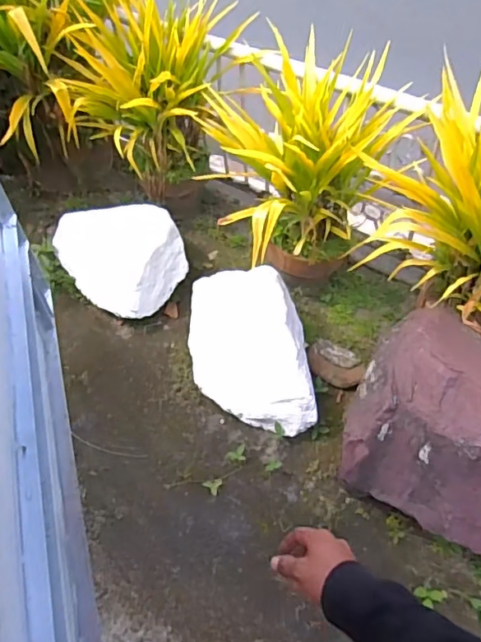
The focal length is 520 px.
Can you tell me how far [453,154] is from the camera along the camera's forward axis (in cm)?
130.2

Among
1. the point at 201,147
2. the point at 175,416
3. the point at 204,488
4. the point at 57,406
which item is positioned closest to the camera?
the point at 57,406

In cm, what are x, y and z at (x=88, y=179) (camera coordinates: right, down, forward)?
(-73.9, -68.9, 252.9)

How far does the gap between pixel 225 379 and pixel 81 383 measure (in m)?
0.521

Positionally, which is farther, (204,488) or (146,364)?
(146,364)

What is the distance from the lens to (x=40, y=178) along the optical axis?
2443mm

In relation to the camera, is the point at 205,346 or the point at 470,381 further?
the point at 205,346

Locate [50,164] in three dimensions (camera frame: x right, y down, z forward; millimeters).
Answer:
(-883, -732, 2423)

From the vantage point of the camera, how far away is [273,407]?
1712 millimetres

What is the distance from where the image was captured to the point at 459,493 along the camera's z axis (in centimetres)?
127.2

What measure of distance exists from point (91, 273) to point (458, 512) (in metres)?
1.540

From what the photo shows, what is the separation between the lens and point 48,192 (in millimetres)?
2507

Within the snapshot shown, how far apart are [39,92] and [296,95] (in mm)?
1122

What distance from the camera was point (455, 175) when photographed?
1.337 meters

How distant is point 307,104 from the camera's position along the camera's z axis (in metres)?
1.624

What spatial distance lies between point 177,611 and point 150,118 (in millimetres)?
1628

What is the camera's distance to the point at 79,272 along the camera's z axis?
2.104 metres

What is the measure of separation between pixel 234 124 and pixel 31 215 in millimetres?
1280

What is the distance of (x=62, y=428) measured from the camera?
900 millimetres

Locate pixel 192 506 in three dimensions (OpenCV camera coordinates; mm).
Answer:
(-141, 550, 1583)

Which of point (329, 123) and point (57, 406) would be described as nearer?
point (57, 406)

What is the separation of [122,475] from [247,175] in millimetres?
1436

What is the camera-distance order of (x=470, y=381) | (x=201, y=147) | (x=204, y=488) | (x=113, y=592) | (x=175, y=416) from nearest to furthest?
(x=470, y=381)
(x=113, y=592)
(x=204, y=488)
(x=175, y=416)
(x=201, y=147)
